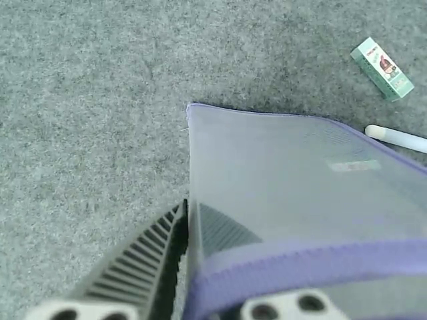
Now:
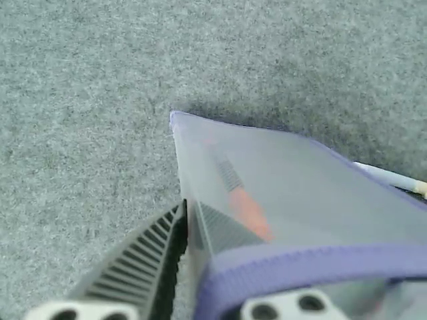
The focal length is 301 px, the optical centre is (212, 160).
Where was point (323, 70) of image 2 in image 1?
[336, 24]
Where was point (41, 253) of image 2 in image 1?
[39, 229]
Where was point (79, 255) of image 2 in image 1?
[79, 229]
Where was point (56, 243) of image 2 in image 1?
[55, 219]
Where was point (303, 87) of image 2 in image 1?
[315, 44]
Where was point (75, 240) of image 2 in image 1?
[74, 215]
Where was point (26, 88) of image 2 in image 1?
[12, 54]
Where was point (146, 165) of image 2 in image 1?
[145, 134]
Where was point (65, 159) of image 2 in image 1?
[59, 130]
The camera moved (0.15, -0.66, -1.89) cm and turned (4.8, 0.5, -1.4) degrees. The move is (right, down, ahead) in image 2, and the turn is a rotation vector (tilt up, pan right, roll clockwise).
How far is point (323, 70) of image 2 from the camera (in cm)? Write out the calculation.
In image 1: (336, 24)
Lens distortion: small
Without the rotation = (336, 24) rotated by (-4.8, -0.5, 1.4) degrees = (332, 57)
Shift in y = 57 - 70 = -13 px
Pixels from centre = 57 - 160 = -103 px
Depth = (focal length * move down - pixels from centre * move ahead) / shift = (301 * (-0.66) - (-103) * (-1.89)) / (-13) = (-198.66 - 194.67) / (-13) = -393.33 / (-13) = 30.3 cm
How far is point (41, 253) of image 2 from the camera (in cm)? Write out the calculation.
In image 1: (39, 229)
Lens distortion: small
Without the rotation = (39, 229) rotated by (-4.8, -0.5, 1.4) degrees = (30, 252)
Shift in x = 30 - 41 = -11 px
Pixels from centre = 30 - 212 = -182 px
Depth = (focal length * move right - pixels from centre * move ahead) / shift = (301 * 0.15 - (-182) * (-1.89)) / (-11) = (45.15 - 343.98) / (-11) = -298.83 / (-11) = 27.2 cm
